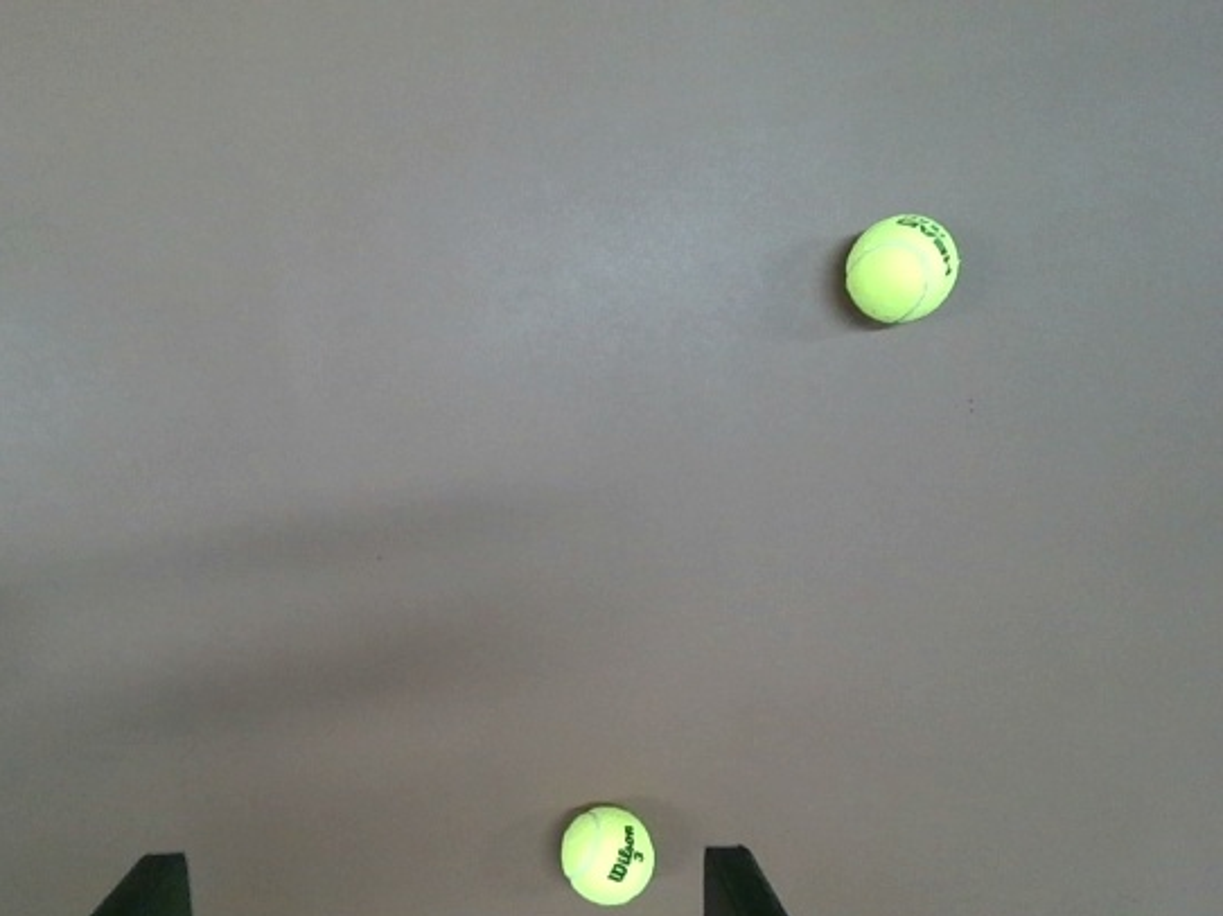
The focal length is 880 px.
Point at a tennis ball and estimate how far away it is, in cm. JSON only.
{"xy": [903, 265], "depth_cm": 53.8}
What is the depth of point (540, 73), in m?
0.572
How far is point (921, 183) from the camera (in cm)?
58.3
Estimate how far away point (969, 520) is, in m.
0.629
